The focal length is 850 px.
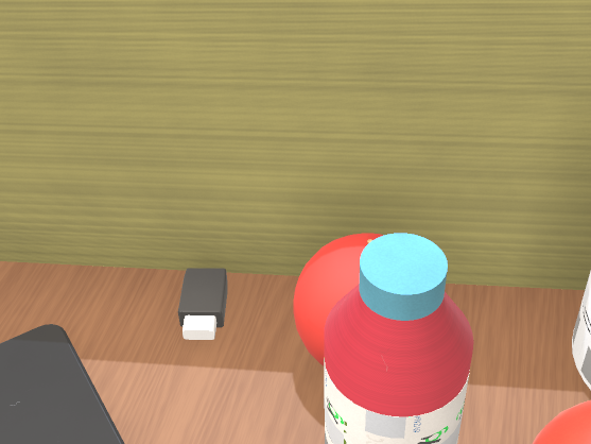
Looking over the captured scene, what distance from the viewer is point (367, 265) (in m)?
0.295

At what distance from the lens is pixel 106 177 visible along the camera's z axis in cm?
42.9

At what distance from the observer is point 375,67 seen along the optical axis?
37.2 centimetres

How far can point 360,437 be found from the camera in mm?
325

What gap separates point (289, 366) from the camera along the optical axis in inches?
16.52

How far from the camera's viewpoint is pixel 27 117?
1.336 feet

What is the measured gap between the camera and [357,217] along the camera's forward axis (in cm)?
43.2

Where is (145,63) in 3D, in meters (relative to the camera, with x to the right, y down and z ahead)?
(-0.068, -0.072, 0.380)

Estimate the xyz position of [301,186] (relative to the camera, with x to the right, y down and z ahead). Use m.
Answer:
(0.003, -0.018, 0.421)

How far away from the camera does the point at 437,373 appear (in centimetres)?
30.1

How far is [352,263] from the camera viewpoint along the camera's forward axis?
0.381m

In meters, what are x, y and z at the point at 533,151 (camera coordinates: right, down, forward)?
(0.109, -0.033, 0.395)
